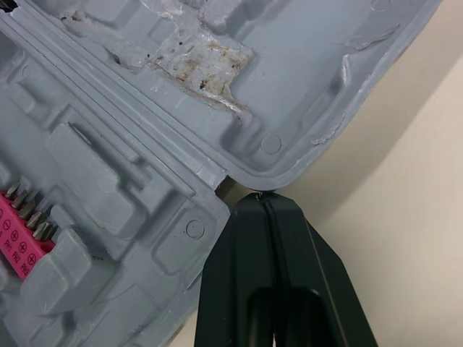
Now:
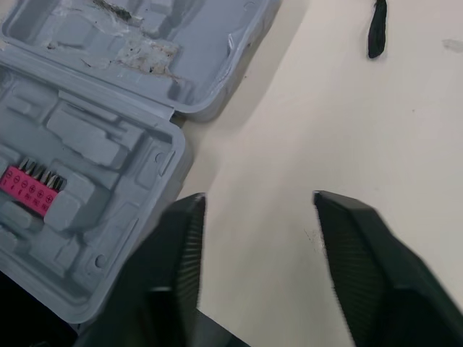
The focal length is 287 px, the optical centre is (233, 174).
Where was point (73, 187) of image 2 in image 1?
[63, 253]
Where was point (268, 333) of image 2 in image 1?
out of view
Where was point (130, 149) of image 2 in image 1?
[151, 212]
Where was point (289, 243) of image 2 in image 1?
out of view
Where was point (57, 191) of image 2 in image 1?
[44, 249]
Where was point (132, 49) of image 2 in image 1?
[181, 43]
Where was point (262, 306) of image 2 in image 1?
out of view
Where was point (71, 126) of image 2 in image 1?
[76, 154]
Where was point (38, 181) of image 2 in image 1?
[25, 223]
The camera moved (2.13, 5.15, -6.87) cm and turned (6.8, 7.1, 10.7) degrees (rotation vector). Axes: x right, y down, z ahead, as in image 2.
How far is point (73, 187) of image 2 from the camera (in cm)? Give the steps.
Same point in image 1: (63, 253)
Lens distortion: small
Without the rotation = (63, 253) rotated by (-6.8, -7.1, -10.7) degrees = (25, 338)
Disparity in y = 338 - 187 = 151 px
Pixels from centre = 338 - 174 = 164 px
Depth = (focal length · move down - pixels from centre · move ahead) / disparity = (287 · 5.15 - 164 · (-6.87)) / 151 = (1478.05 - (-1126.68)) / 151 = 2604.73 / 151 = 17.2 cm
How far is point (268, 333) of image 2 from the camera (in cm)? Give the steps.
Same point in image 1: out of view, so can't triangulate
Depth ≈ 14.4 cm
